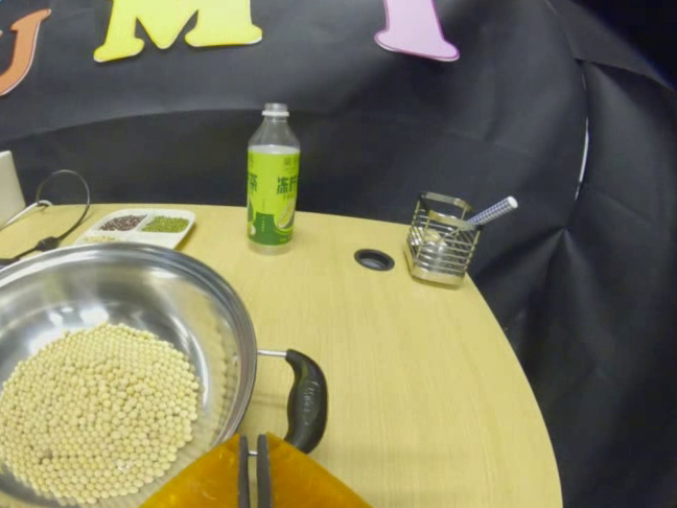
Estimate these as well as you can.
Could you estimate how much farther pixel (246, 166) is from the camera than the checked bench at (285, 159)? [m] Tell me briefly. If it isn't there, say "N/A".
N/A
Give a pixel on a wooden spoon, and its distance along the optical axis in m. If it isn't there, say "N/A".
N/A
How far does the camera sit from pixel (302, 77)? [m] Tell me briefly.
Maybe 0.582 m.
